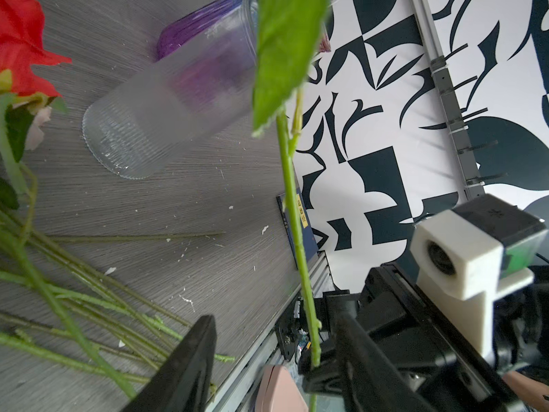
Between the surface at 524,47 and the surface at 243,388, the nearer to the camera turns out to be the surface at 243,388.
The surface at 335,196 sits 30.4 inches from the camera.
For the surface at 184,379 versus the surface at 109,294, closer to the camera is the surface at 184,379.
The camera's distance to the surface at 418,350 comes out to 5.6 inches.
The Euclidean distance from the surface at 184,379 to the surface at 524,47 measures 34.9 inches.
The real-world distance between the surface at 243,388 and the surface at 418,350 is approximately 11.4 inches.
